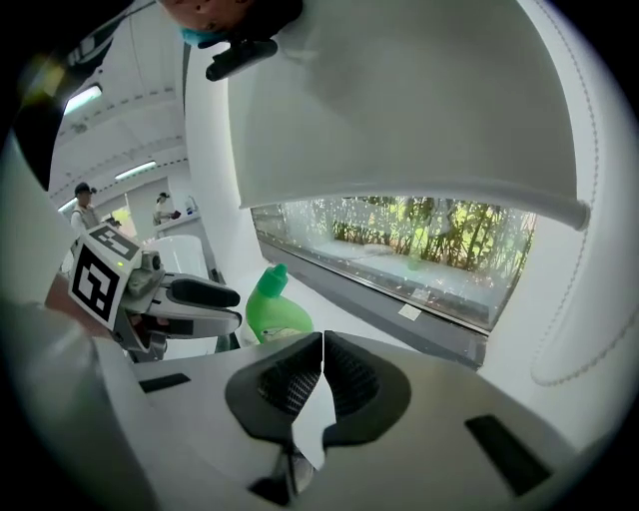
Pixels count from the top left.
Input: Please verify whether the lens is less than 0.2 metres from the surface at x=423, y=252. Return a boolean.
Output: False
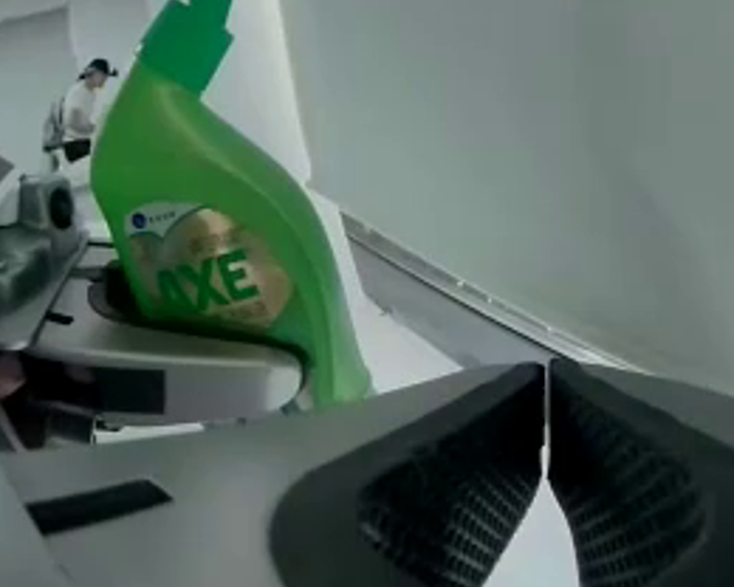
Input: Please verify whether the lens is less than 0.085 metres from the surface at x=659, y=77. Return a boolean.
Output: False
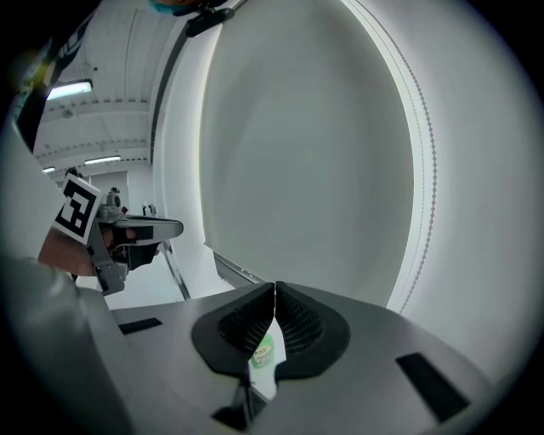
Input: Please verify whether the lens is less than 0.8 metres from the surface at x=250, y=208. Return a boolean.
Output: True
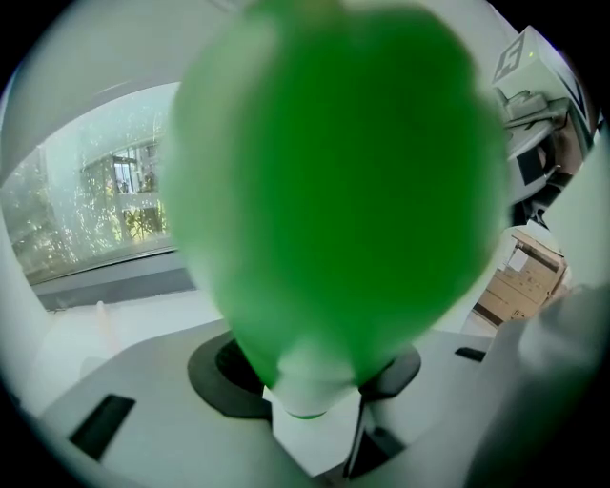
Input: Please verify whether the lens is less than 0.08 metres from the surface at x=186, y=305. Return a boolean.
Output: False
